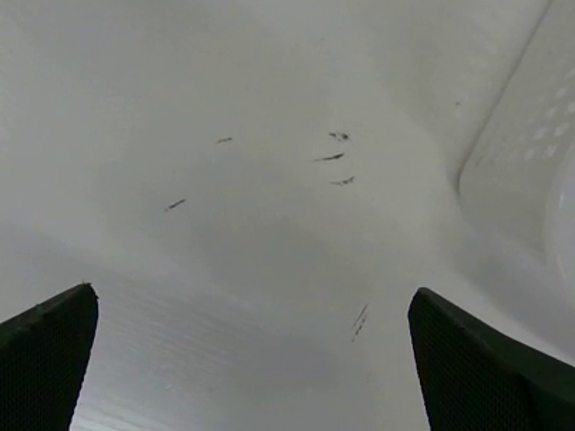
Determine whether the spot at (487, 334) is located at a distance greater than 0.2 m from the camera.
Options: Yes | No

No

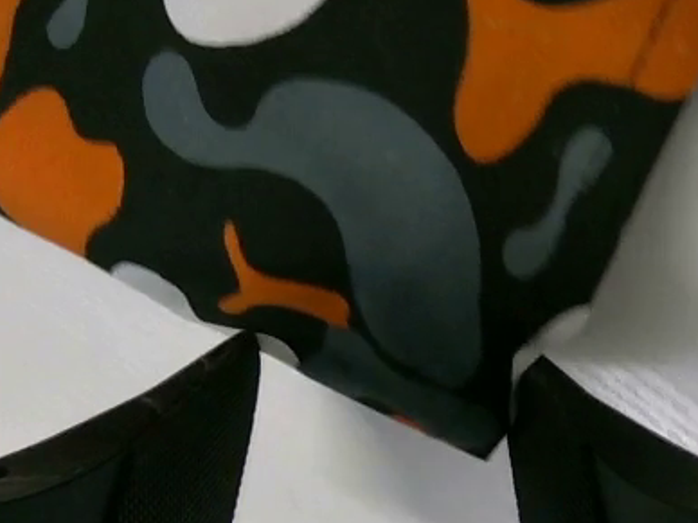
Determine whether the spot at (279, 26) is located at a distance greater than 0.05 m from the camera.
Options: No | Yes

Yes

